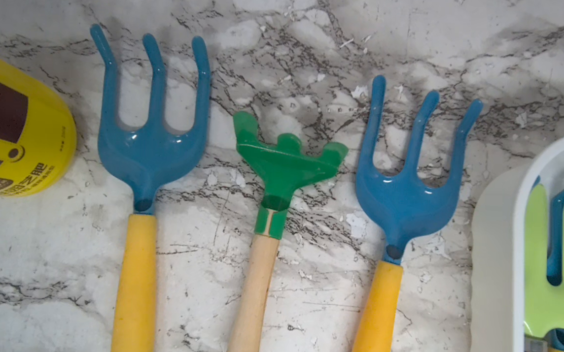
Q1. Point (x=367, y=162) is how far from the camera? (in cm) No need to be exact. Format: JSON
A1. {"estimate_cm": 23}

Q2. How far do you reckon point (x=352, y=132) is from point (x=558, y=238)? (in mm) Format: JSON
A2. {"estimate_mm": 155}

